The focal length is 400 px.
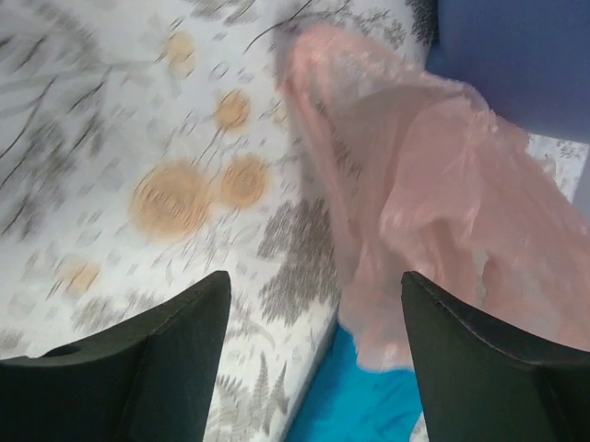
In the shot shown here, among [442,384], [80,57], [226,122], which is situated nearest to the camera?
[442,384]

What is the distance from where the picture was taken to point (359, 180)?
252 mm

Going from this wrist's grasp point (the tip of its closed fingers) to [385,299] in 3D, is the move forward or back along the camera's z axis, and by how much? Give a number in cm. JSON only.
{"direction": "forward", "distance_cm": 7.0}

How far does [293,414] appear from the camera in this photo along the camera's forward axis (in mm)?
309

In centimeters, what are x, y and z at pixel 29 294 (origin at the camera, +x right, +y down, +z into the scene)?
(-10.9, 3.0, 17.0)

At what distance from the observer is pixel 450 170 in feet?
0.68

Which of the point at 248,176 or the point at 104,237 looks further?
the point at 248,176

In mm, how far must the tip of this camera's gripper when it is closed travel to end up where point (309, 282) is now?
131

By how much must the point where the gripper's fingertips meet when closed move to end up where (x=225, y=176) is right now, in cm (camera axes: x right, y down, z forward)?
(-4.5, -4.4, 6.3)

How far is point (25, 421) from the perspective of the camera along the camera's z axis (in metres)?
0.05

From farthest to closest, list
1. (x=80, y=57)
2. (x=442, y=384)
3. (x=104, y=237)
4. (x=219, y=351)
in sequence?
(x=104, y=237) > (x=80, y=57) > (x=219, y=351) > (x=442, y=384)

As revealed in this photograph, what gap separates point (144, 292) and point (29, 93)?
9.9 centimetres

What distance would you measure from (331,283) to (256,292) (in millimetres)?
68

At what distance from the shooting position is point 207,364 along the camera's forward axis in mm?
120

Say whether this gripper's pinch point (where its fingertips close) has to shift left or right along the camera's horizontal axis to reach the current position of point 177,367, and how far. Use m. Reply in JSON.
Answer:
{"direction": "left", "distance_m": 0.037}

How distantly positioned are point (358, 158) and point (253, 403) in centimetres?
18.2

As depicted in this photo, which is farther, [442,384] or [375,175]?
[375,175]

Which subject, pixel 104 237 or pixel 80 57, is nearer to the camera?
pixel 80 57

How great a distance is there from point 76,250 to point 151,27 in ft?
0.33

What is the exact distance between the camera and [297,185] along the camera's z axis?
0.807 feet

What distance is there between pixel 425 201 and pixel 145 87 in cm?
14.2

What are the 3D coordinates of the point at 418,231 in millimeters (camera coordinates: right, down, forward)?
(65, 6, 203)

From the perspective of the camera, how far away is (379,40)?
0.26 meters

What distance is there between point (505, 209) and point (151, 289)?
0.618ft

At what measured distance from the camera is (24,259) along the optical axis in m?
0.17

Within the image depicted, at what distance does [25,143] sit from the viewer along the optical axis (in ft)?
0.51

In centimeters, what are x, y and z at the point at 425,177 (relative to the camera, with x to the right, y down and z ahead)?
(6.9, -2.3, 20.5)
